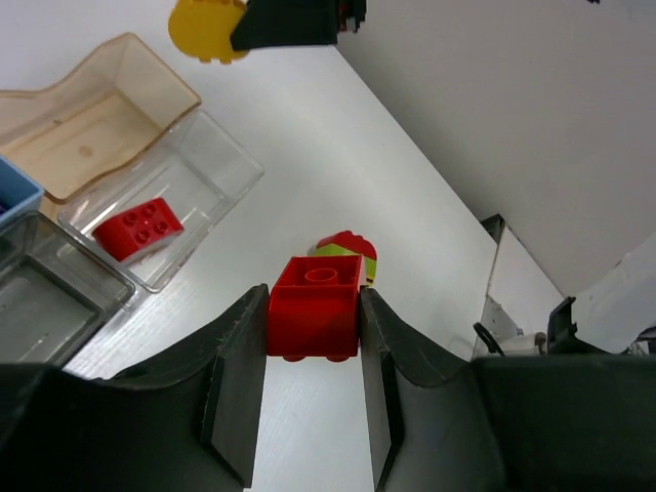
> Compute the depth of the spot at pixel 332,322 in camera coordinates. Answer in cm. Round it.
About 13cm.
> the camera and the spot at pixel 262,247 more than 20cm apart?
Yes.
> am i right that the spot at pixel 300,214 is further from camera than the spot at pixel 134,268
Yes.
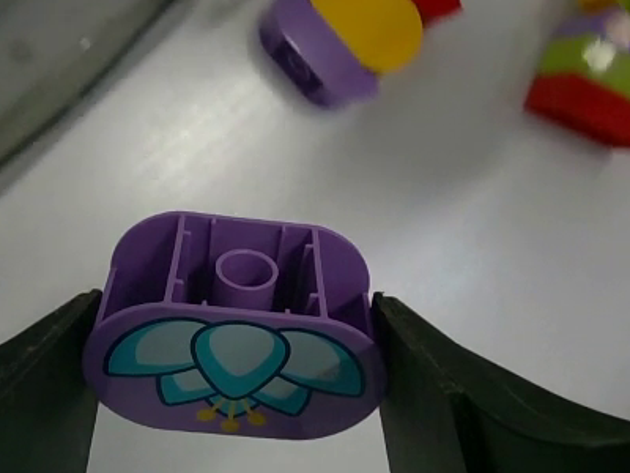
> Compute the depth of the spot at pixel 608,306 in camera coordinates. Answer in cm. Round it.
About 36cm.
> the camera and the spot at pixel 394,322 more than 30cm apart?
No.
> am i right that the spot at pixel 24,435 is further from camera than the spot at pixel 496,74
No.
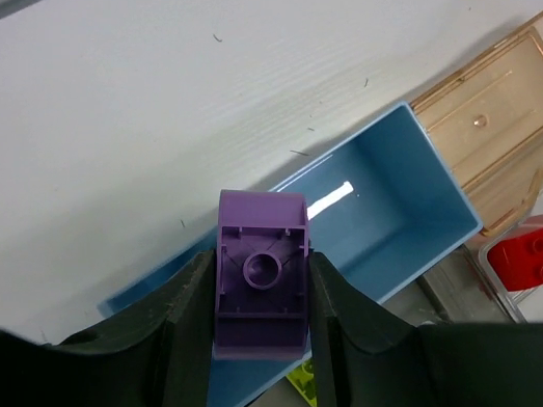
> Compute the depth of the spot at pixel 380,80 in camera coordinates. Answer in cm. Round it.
About 27cm.
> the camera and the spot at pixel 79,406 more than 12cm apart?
No.
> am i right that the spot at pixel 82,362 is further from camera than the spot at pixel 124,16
No.
